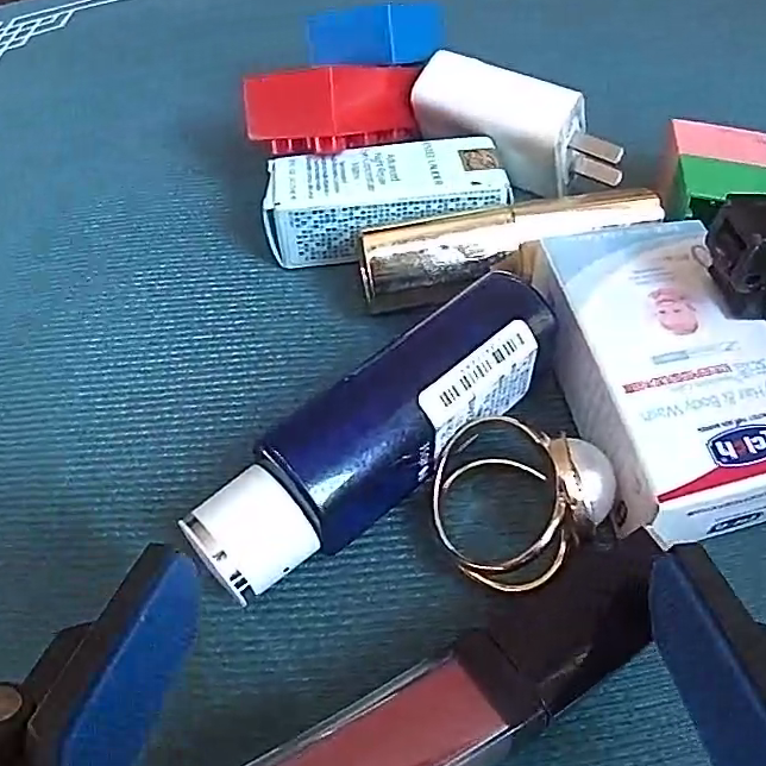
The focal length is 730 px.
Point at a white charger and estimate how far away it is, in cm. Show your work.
Pixel: (460, 96)
Endpoints: (411, 96), (620, 164)
Size in the image = √((620 - 411)² + (164 - 96)²) = 220 px
Actual size ≈ 6.4 cm
Distance from the camera = focal length × actual size / size in the image = 730 × 6.4 / 220 = 21.2 cm
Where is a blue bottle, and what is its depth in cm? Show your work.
Pixel: (355, 451)
Endpoints: (335, 383), (416, 487)
Size in the image = √((416 - 335)² + (487 - 383)²) = 132 px
Actual size ≈ 2.6 cm
Distance from the camera = focal length × actual size / size in the image = 730 × 2.6 / 132 = 14.4 cm
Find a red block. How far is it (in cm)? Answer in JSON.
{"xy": [308, 107], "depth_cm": 19.4}
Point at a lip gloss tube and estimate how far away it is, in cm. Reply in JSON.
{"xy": [453, 714], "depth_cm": 10.7}
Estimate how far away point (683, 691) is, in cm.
9.3
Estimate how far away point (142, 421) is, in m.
0.170
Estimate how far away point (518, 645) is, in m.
0.113
